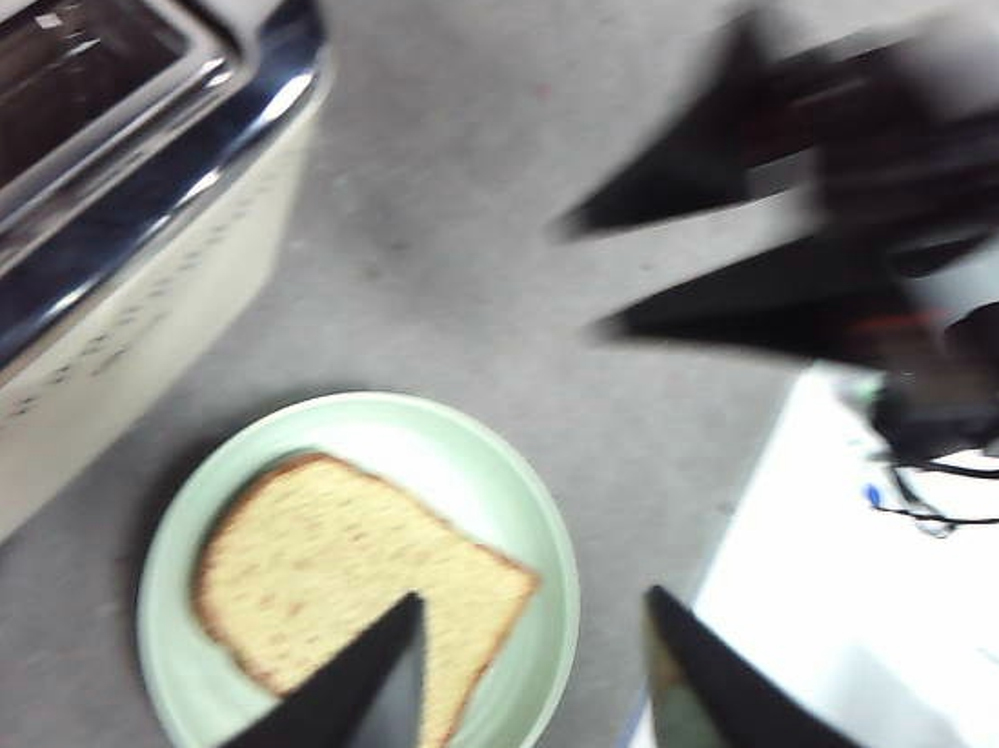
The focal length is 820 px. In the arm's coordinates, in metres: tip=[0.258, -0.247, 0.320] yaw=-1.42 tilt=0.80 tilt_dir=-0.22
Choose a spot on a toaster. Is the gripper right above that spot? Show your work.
Toaster: pixel (84, 339)
Where the gripper would land: (316, 703)
Offset right in the picture ≈ -0.092 m
Offset up in the picture ≈ 0.093 m
Picture right, in the arm's axes = (cos(yaw), sin(yaw)) = (cos(-1.42), sin(-1.42)) = (0.150, -0.989)
Picture up, in the arm's axes = (-sin(yaw), cos(yaw)) = (0.989, 0.150)
Move = offset right · picture right + offset up · picture up = -0.092 · (0.150, -0.989) + 0.093 · (0.989, 0.150) = (0.078, 0.105) m
New position = tip + move = (0.258, -0.247) + (0.078, 0.105) = (0.336, -0.142) m
Distance to move = √(0.078² + 0.105²) = 0.131 m
Lined up (within 0.02 m)? 0.131 ≥ 0.02, so no
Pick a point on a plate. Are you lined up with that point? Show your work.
Plate: pixel (486, 468)
Where the gripper would land: (316, 703)
Offset right in the picture ≈ 0.079 m
Offset up in the picture ≈ 0.121 m
Picture right, in the arm's axes = (cos(yaw), sin(yaw)) = (cos(-1.42), sin(-1.42)) = (0.150, -0.989)
Picture up, in the arm's axes = (-sin(yaw), cos(yaw)) = (0.989, 0.150)
Move = offset right · picture right + offset up · picture up = 0.079 · (0.150, -0.989) + 0.121 · (0.989, 0.150) = (0.132, -0.060) m
New position = tip + move = (0.258, -0.247) + (0.132, -0.060) = (0.390, -0.307) m
Distance to move = √(0.132² + (-0.060)²) = 0.145 m
Lined up (within 0.02 m)? 0.145 ≥ 0.02, so no
